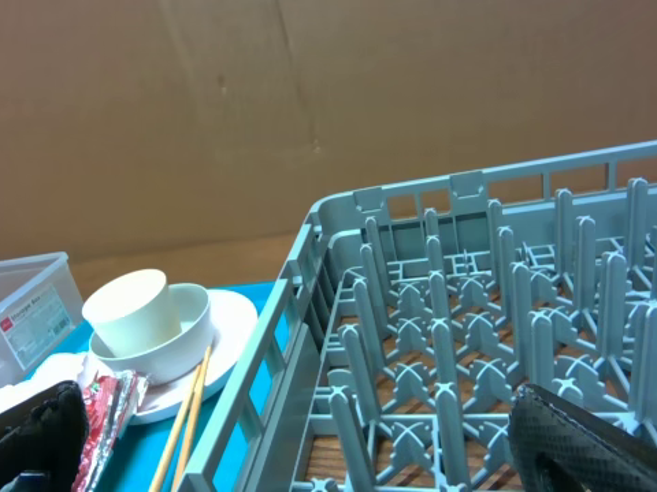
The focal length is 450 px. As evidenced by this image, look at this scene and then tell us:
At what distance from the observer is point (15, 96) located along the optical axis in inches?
25.63

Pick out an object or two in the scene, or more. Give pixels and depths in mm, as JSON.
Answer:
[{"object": "cup", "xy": [129, 308], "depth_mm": 358}]

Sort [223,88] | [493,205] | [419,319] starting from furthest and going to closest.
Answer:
[223,88], [493,205], [419,319]

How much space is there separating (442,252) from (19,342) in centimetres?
44.5

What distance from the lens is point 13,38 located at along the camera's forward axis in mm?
607

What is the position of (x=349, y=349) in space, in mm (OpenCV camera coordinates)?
(13, 63, 275)

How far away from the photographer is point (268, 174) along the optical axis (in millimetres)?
625

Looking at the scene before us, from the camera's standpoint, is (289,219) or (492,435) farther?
(289,219)

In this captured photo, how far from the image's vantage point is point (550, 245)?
17.11 inches

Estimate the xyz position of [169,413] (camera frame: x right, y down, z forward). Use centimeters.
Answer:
(-12.9, 13.6, 35.0)

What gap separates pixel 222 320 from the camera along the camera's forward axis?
0.440 m

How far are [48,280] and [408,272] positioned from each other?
39.4cm

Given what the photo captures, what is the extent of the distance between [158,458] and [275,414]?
127mm

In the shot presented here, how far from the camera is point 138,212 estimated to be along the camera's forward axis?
2.314 ft

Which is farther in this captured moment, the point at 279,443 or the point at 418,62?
the point at 418,62

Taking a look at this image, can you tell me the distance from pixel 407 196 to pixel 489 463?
0.272 meters

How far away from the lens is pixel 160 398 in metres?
0.368

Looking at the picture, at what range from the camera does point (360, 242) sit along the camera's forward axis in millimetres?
466
